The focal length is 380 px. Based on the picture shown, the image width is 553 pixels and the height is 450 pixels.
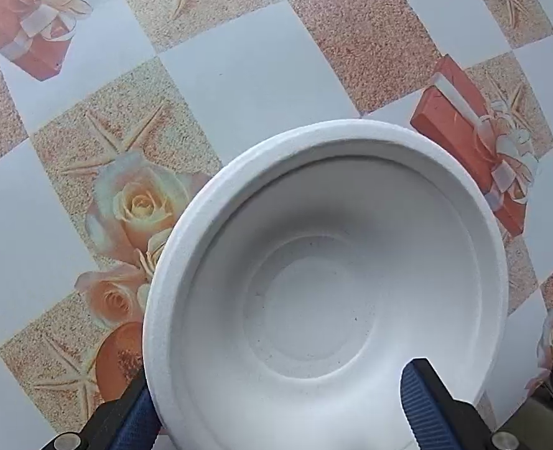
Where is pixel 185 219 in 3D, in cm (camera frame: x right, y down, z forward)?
(-2.4, -0.2, 9.7)

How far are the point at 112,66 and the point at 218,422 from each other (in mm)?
140

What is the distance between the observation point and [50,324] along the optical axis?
0.130 meters

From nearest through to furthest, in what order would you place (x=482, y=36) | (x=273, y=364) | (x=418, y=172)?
(x=418, y=172), (x=273, y=364), (x=482, y=36)

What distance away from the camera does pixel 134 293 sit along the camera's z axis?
0.456 ft

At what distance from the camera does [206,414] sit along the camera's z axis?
4.33 inches

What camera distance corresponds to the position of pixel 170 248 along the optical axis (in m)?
0.095

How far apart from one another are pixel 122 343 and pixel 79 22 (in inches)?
5.42

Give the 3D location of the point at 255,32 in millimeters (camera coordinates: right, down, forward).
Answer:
(-9, -83, 149)

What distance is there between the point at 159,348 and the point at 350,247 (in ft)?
0.278

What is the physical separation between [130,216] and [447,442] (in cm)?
12.8

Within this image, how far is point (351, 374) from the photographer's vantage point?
147 mm

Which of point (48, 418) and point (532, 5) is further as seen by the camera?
point (532, 5)

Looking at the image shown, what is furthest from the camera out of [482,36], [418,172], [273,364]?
[482,36]

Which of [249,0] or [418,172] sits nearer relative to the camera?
[418,172]

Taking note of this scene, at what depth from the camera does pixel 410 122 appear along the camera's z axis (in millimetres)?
165

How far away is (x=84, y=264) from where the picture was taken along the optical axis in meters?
0.135

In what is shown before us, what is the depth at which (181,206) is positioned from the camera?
0.143 m

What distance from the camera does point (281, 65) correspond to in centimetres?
15.2

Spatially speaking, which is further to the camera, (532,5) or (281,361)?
(532,5)

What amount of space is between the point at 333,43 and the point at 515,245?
141 millimetres

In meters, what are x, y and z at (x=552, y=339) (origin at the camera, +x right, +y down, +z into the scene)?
(0.174, 0.067, 0.186)

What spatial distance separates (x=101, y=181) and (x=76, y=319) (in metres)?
0.055
